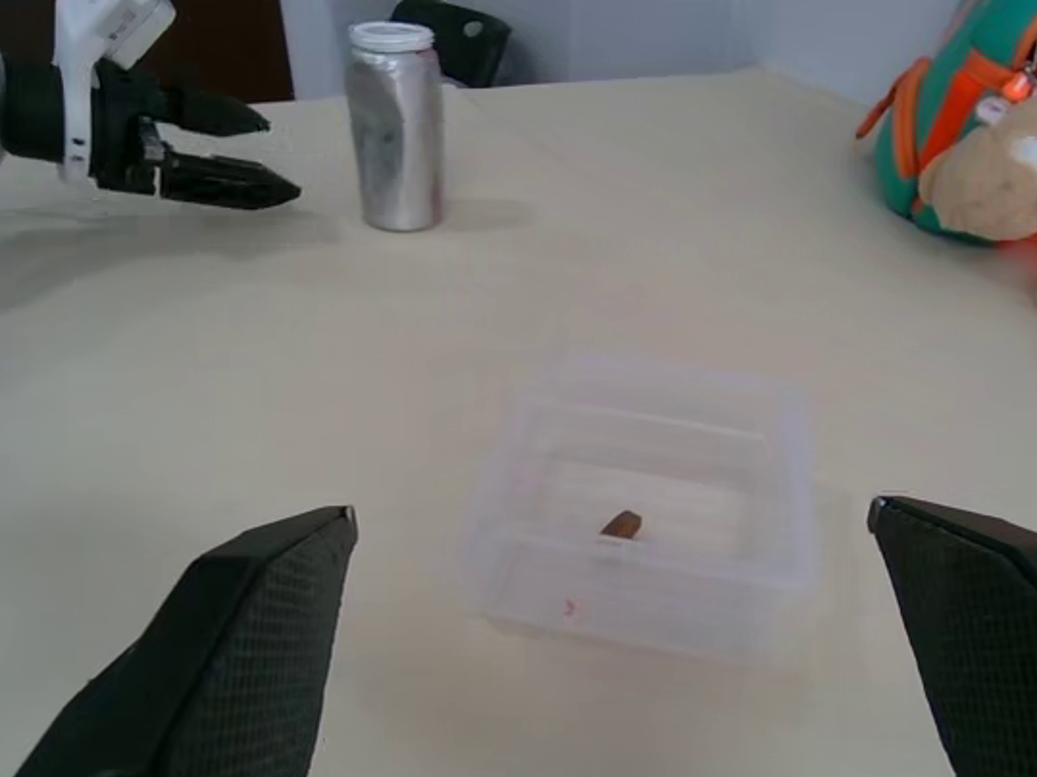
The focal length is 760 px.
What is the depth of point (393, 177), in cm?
44.1
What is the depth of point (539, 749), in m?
0.206
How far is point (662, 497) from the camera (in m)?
0.290
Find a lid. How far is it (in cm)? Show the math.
Pixel: (370, 37)
Opposite edges: (351, 37), (433, 37)
Size in pixels = 433 - 351 = 82 px
True size ~ 4.4 cm
Depth = focal length * true size / size in pixels = 760 * 4.4 / 82 = 40.8 cm
